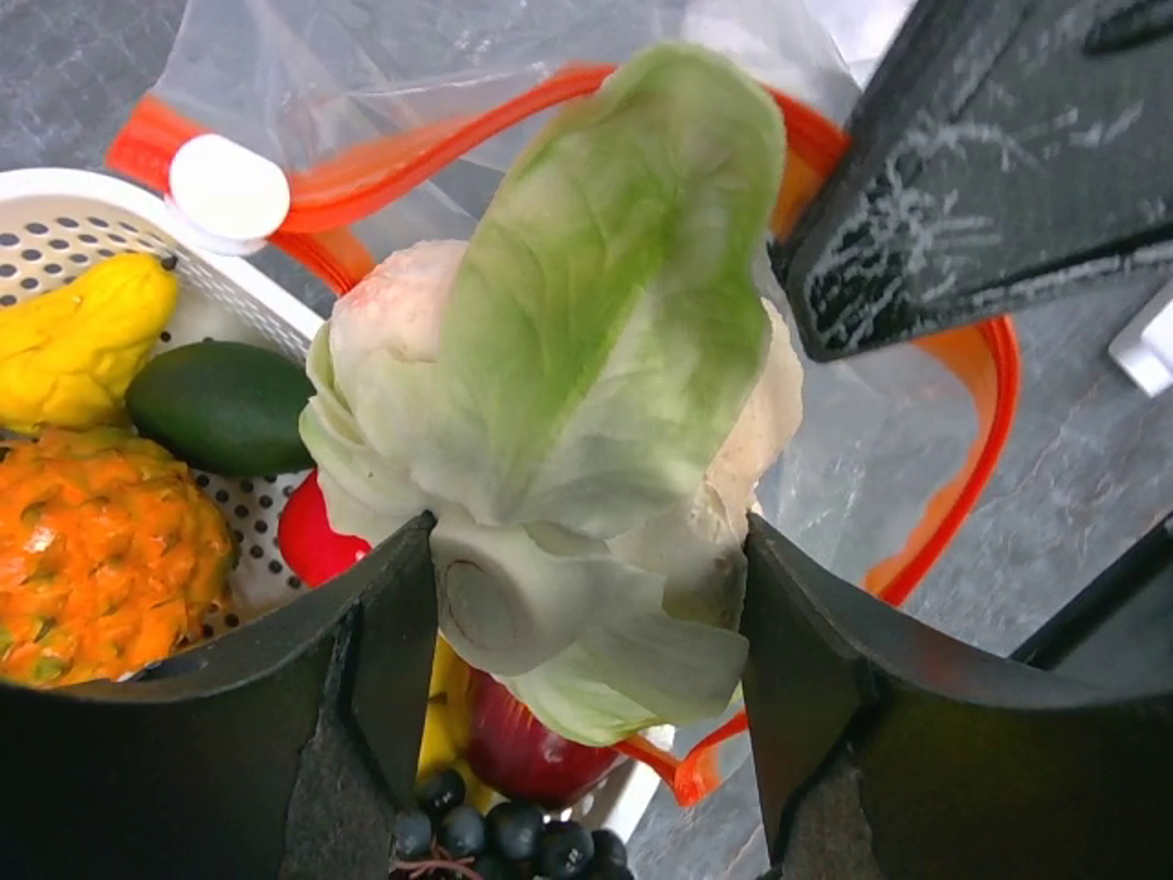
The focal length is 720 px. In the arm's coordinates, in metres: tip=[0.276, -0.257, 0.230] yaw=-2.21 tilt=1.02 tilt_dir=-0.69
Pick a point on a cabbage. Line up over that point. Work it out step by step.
Cabbage: pixel (539, 384)
Where the gripper would land: (588, 532)
Error right in the image ≈ -0.011 m
Error up in the image ≈ 0.023 m
Image right, in the arm's axes = (cos(yaw), sin(yaw)) = (cos(-2.21), sin(-2.21)) = (-0.597, -0.803)
Image up, in the arm's axes = (-sin(yaw), cos(yaw)) = (0.803, -0.597)
Move = error right × image right + error up × image up = -0.011 × (-0.597, -0.803) + 0.023 × (0.803, -0.597) = (0.025, -0.005) m
Goal = tip + move = (0.276, -0.257) + (0.025, -0.005) = (0.301, -0.262) m
Distance to move = √(0.025² + (-0.005)²) = 0.025 m
Lined up before moving (within 0.02 m)? 0.025 ≥ 0.02, so no
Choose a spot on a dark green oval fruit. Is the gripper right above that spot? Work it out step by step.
Dark green oval fruit: pixel (222, 404)
Where the gripper would land: (588, 532)
Error right in the image ≈ -0.143 m
Error up in the image ≈ 0.056 m
Image right, in the arm's axes = (cos(yaw), sin(yaw)) = (cos(-2.21), sin(-2.21)) = (-0.597, -0.803)
Image up, in the arm's axes = (-sin(yaw), cos(yaw)) = (0.803, -0.597)
Move = error right × image right + error up × image up = -0.143 × (-0.597, -0.803) + 0.056 × (0.803, -0.597) = (0.130, 0.081) m
Goal = tip + move = (0.276, -0.257) + (0.130, 0.081) = (0.406, -0.176) m
Distance to move = √(0.130² + 0.081²) = 0.153 m
Lined up (within 0.02 m)? 0.153 ≥ 0.02, so no
